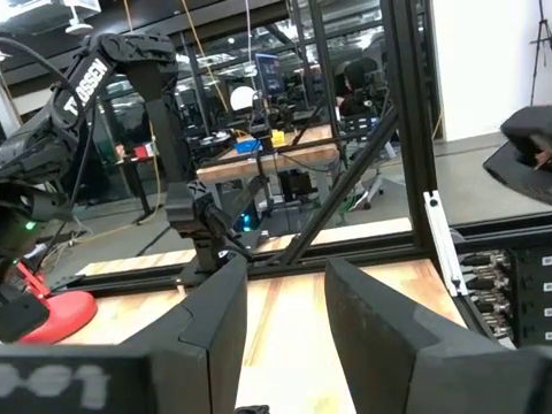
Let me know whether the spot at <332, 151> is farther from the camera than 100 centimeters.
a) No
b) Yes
b) Yes
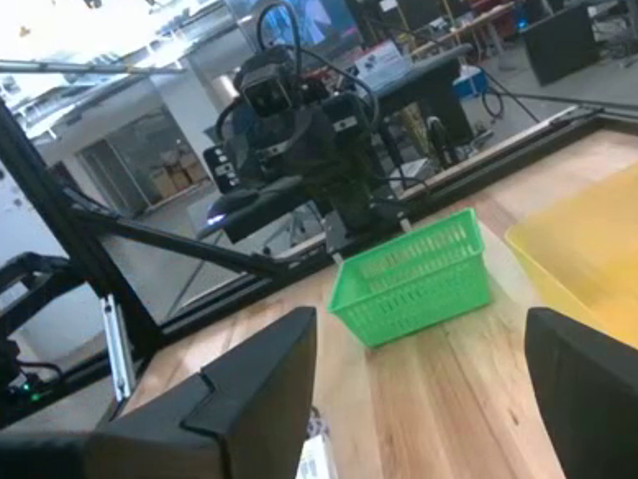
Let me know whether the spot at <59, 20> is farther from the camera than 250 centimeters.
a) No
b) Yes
b) Yes
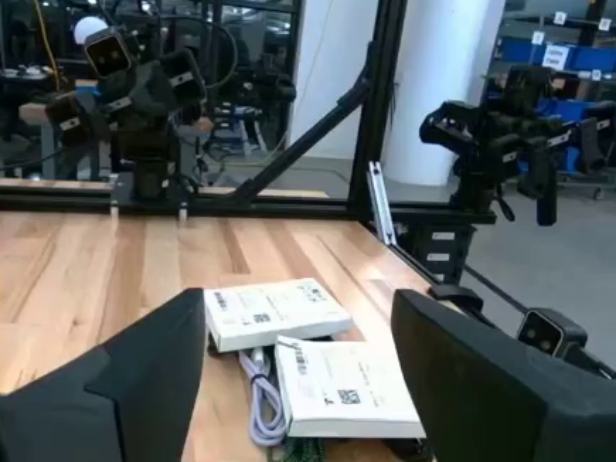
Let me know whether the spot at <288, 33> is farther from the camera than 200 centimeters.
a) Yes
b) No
a) Yes
